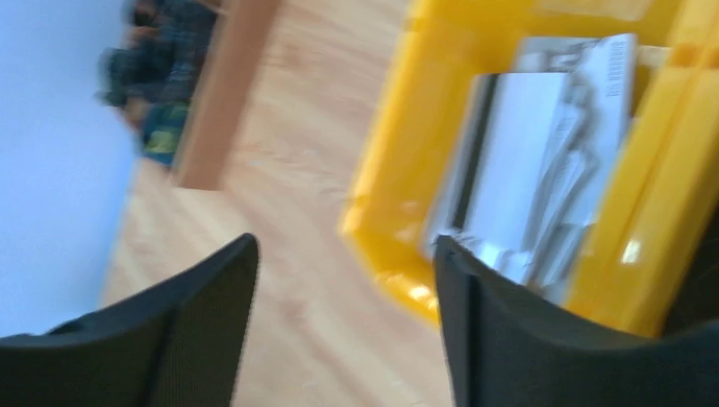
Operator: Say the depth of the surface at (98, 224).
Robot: 680 millimeters
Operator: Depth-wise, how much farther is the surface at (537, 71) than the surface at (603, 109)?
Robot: 29 millimeters
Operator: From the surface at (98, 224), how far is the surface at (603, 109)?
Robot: 704 millimeters
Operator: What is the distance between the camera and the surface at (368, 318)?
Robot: 316 millimeters
